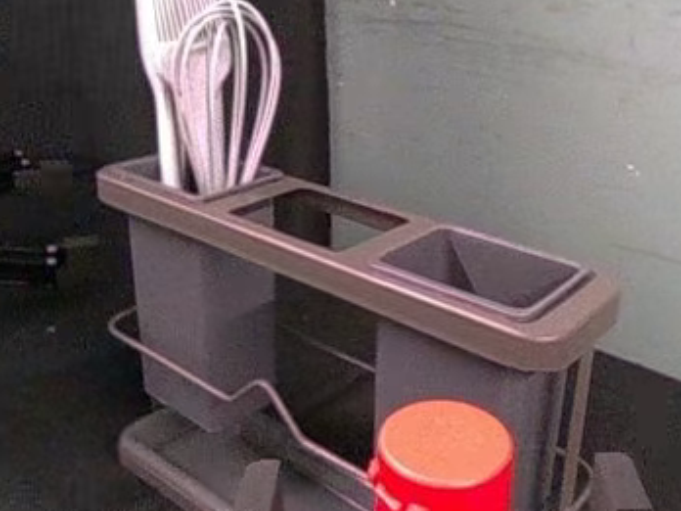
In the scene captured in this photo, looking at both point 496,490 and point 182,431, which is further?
point 182,431

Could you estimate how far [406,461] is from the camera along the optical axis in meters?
0.158

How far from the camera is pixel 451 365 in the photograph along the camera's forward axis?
25.9cm

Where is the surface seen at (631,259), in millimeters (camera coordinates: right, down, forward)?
(310, 4, 808)

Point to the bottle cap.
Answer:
(445, 478)

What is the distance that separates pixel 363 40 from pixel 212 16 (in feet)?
2.214

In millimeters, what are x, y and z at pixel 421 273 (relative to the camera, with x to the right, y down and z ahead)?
(31, 7, 296)

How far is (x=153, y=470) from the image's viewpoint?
0.397 metres

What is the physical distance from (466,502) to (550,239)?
74.8cm

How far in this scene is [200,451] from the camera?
418 millimetres

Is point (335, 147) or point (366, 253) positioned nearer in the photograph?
point (366, 253)

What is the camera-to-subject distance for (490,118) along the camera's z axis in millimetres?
871

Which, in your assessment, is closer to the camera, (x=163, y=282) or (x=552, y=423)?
(x=552, y=423)

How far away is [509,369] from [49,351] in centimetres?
36.6

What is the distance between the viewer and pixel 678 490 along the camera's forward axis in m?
0.402

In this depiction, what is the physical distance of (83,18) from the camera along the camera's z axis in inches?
34.78

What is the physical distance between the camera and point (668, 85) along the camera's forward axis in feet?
2.368

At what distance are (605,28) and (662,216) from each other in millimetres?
200
